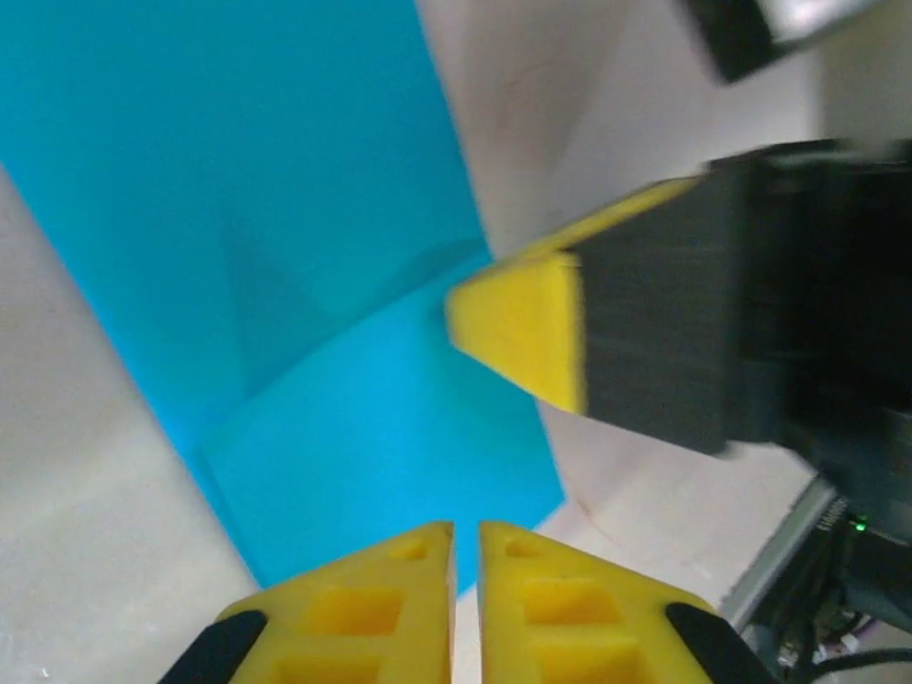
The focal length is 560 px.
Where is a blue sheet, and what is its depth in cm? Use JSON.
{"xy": [238, 170], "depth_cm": 12.1}
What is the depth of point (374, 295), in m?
0.145
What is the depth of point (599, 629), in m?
0.060
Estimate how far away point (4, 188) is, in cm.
9.9
